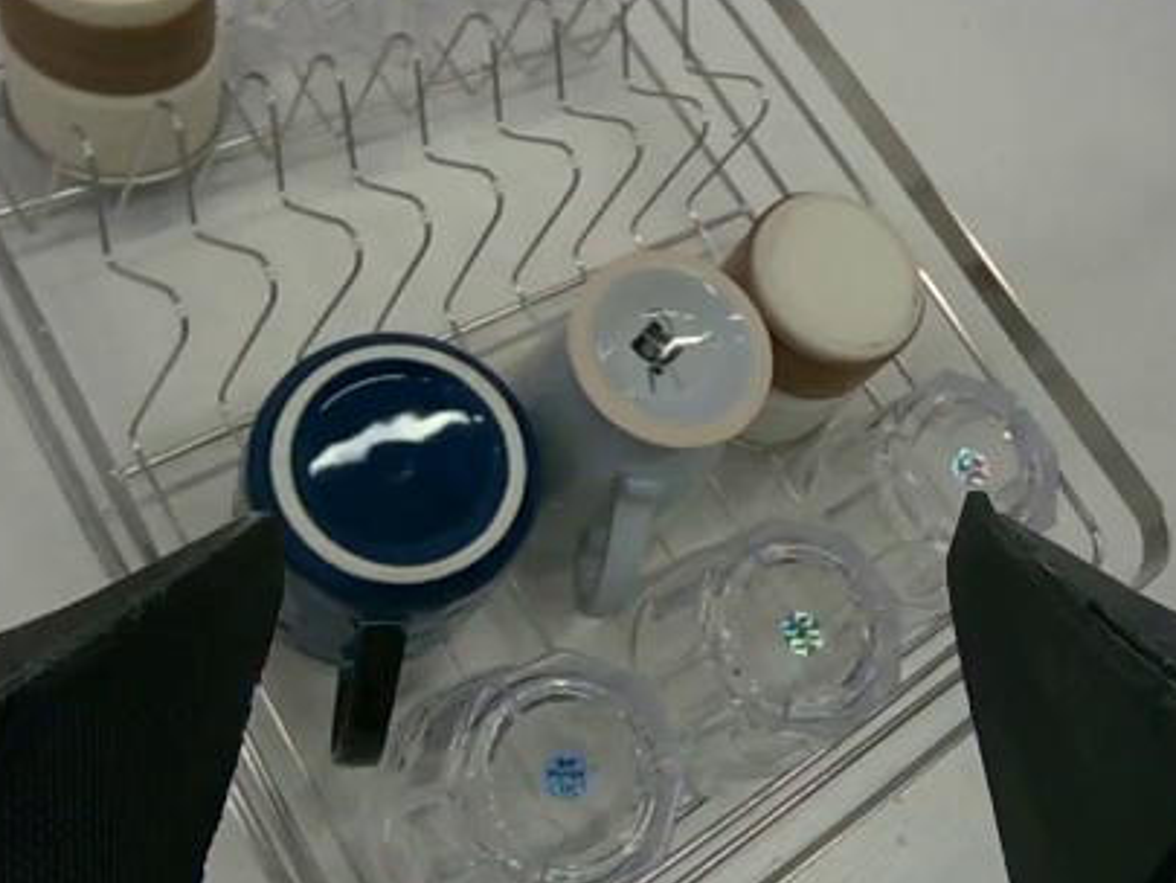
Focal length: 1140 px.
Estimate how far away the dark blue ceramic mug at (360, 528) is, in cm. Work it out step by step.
Physical size ≈ 7.3 cm
Opposite edges: (248, 454), (473, 604)
Size in pixels = √((473 − 248)² + (604 − 454)²) = 270 px
Depth = focal length × physical size ÷ size in pixels = 1140 × 7.3 ÷ 270 = 30.8 cm
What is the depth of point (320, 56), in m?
0.420
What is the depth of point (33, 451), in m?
0.393
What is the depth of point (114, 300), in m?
0.422
